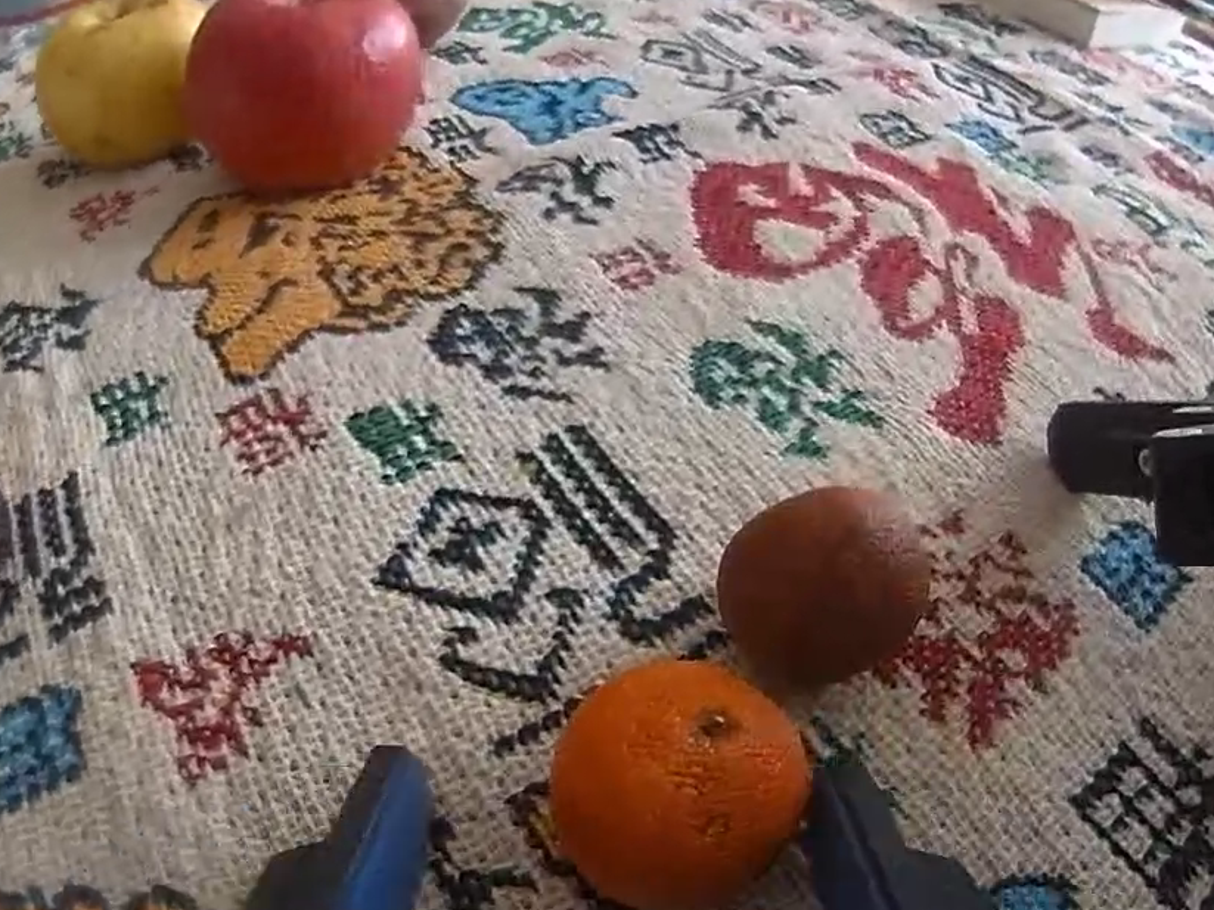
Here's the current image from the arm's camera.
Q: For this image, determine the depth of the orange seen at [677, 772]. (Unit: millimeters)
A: 104 mm
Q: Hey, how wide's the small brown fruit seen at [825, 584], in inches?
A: 1.2 in
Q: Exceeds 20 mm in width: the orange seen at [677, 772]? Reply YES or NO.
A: YES
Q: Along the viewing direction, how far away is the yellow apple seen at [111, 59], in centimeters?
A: 21.4 cm
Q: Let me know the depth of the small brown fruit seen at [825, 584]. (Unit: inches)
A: 4.9 in
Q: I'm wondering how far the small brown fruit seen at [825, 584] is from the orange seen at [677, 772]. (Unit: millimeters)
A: 36 mm
